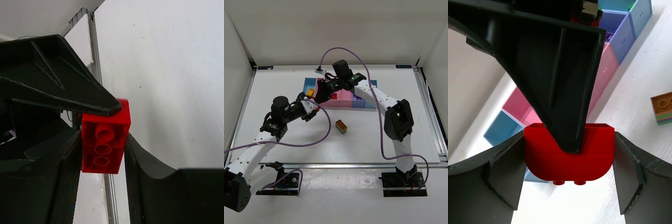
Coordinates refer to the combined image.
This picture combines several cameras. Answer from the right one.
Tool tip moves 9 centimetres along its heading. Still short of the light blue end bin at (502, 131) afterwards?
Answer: Yes.
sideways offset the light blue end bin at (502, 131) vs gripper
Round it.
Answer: Left 0.18 metres.
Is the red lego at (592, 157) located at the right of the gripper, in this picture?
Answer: Yes.
